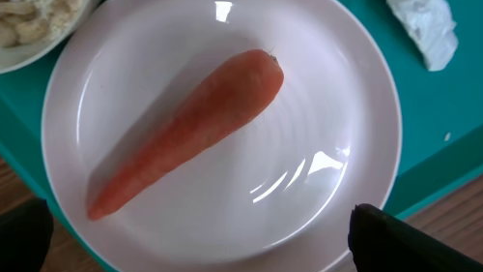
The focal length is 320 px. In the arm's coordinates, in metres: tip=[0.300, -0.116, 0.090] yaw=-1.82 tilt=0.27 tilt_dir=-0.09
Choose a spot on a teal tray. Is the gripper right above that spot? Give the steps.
Teal tray: at (455, 99)
Going straight down, the gripper lands at: (205, 146)
Gap right in the picture ~ 0.140 m
Gap up in the picture ~ 0.023 m
Picture right, in the arm's axes = (cos(yaw), sin(yaw)) = (cos(-1.82), sin(-1.82)) = (-0.247, -0.969)
Picture up, in the arm's axes = (-sin(yaw), cos(yaw)) = (0.969, -0.247)
Move = gap right * picture right + gap up * picture up = 0.140 * (-0.247, -0.969) + 0.023 * (0.969, -0.247) = (-0.012, -0.141) m
New position = tip + move = (0.300, -0.116) + (-0.012, -0.141) = (0.288, -0.257) m
Distance to move = sqrt((-0.012)**2 + (-0.141)**2) = 0.142 m
Lined up (within 0.02 m)? 0.142 >= 0.02, so no
